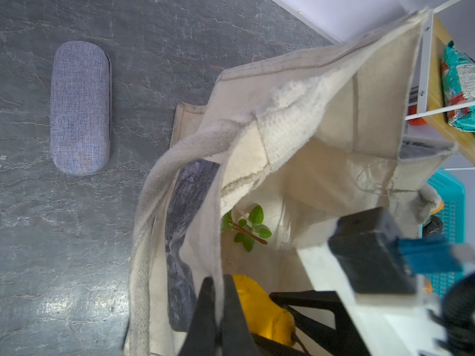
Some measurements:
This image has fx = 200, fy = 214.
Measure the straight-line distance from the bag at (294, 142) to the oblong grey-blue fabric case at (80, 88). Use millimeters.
269
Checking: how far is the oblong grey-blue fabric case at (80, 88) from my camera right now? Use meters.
0.245
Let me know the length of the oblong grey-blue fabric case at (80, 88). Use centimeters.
15.8
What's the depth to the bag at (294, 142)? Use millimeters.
86
